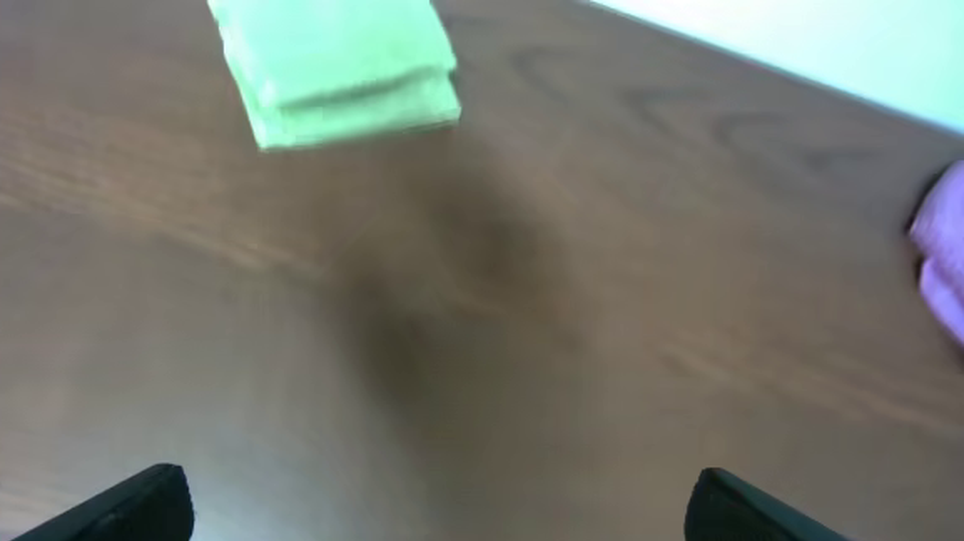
<question>Operator check: the cloth located at (341,64) left or right of TCP?
A. right
B. left</question>
<answer>B.</answer>
<question>Given the gripper's current pointing direction, how far ahead of the fingertips is the cloth located at (341,64)?
A. 1.531m
B. 0.934m
C. 0.347m
D. 0.570m</question>
<answer>C.</answer>
